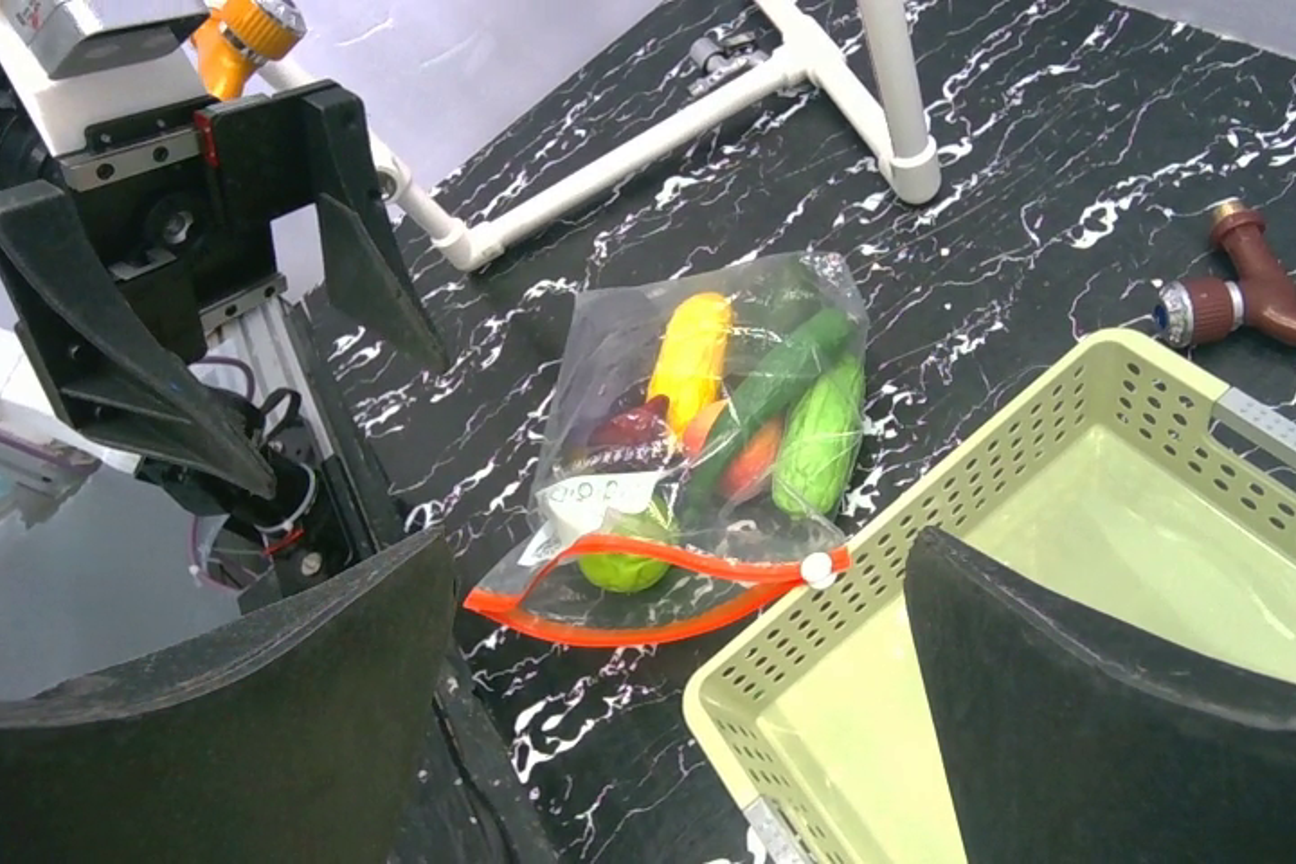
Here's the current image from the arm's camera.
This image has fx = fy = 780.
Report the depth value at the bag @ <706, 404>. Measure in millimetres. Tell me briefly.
The camera is 494mm from the bag @ <706, 404>.
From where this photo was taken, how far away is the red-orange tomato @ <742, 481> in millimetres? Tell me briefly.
I'd say 449mm.
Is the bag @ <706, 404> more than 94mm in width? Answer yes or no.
Yes
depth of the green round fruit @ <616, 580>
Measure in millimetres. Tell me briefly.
It's 472mm away.
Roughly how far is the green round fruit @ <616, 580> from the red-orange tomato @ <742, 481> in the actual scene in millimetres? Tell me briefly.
Looks like 99mm.
